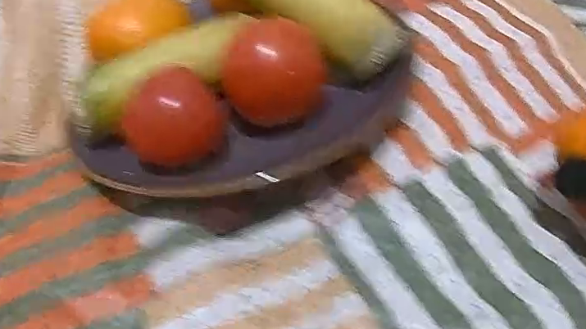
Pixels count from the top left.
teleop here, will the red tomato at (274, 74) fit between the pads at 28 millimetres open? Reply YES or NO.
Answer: NO.
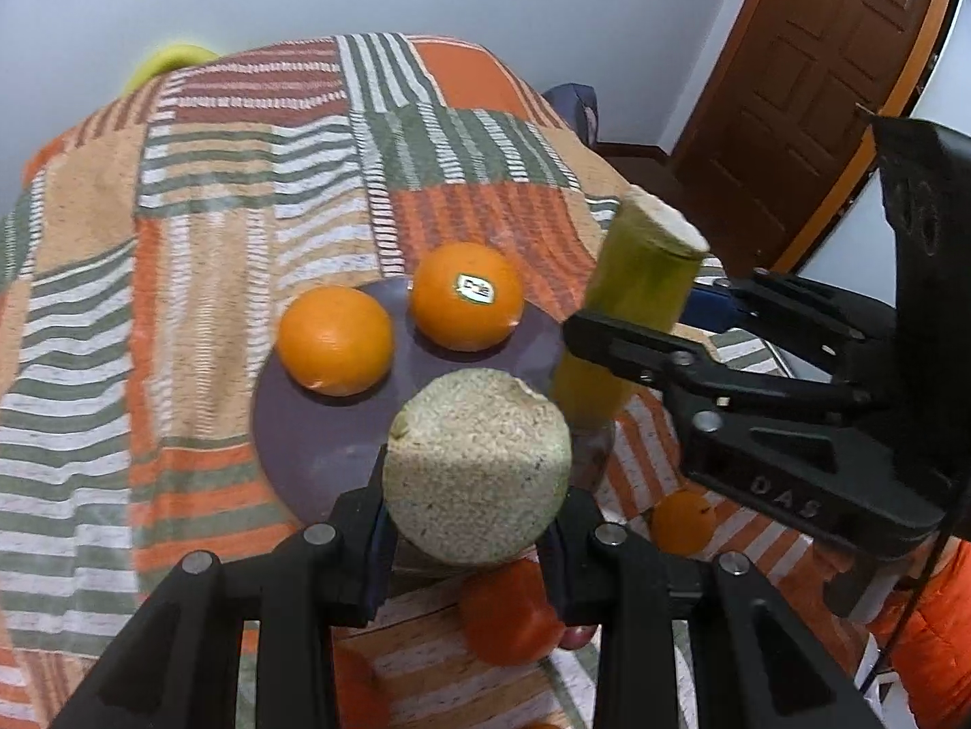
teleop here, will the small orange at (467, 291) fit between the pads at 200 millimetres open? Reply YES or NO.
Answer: YES.
